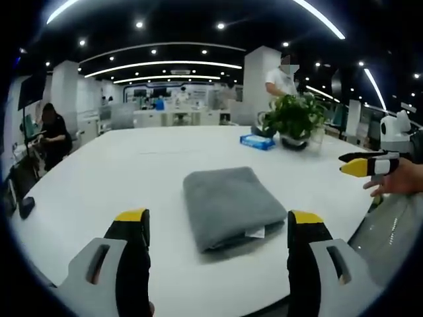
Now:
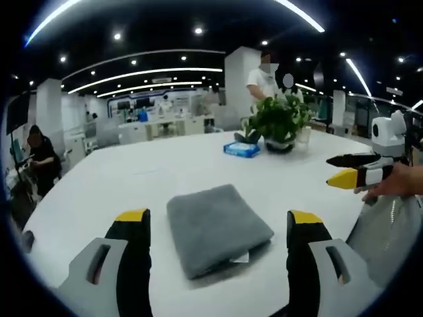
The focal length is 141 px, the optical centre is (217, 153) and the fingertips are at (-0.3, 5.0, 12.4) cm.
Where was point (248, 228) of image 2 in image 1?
[264, 206]
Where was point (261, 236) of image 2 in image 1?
[277, 215]
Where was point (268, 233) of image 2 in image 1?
[283, 213]
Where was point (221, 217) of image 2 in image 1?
[237, 194]
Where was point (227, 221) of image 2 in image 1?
[243, 198]
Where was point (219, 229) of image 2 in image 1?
[236, 204]
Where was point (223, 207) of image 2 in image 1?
[239, 186]
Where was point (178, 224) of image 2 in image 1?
[194, 197]
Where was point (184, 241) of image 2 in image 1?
[199, 213]
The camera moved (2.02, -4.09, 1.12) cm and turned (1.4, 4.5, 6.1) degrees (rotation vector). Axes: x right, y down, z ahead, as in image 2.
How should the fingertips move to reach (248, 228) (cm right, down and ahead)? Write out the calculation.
Same point in image 1: (264, 206)
Lens distortion: too large to triangulate
Depth ~ 22.3 cm
Right of the camera ~ 5.7 cm
Down from the camera ~ 13.4 cm
Offset = (right, down, depth) - fingertips = (5.7, 13.4, 22.3) - (-0.3, 5.0, 12.4) = (6.0, 8.4, 9.9) cm
Is that point where the fingertips would close? no
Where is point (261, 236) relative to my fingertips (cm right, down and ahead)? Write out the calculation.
Same point in image 1: (277, 215)
Lens distortion: too large to triangulate
Depth ~ 20.5 cm
Right of the camera ~ 7.7 cm
Down from the camera ~ 14.5 cm
Offset = (right, down, depth) - fingertips = (7.7, 14.5, 20.5) - (-0.3, 5.0, 12.4) = (8.0, 9.5, 8.1) cm
Is that point where the fingertips would close? no
